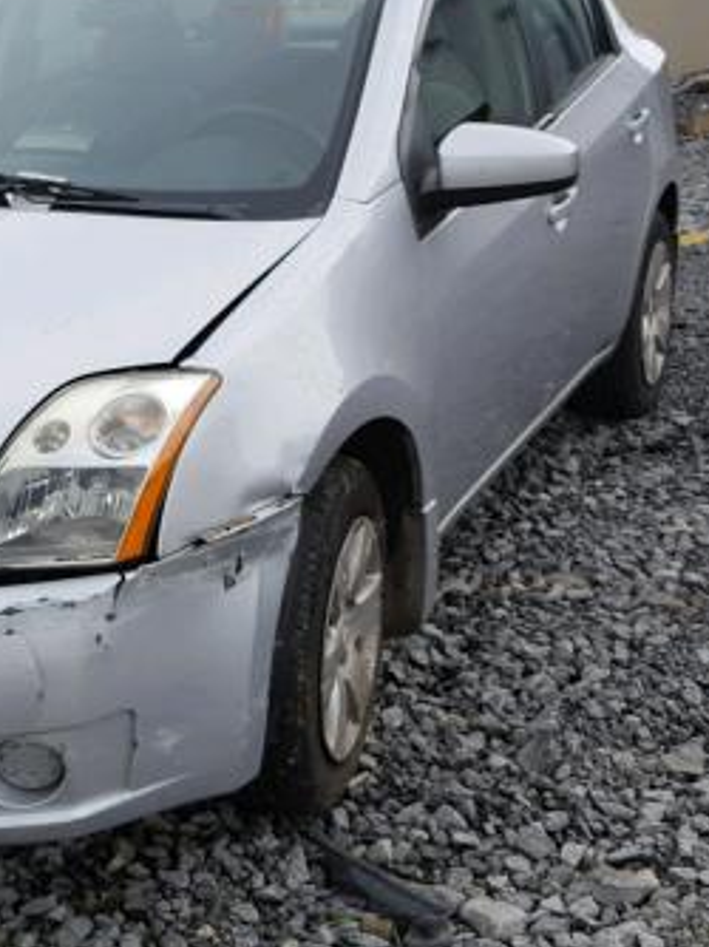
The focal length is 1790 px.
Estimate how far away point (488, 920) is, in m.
2.971
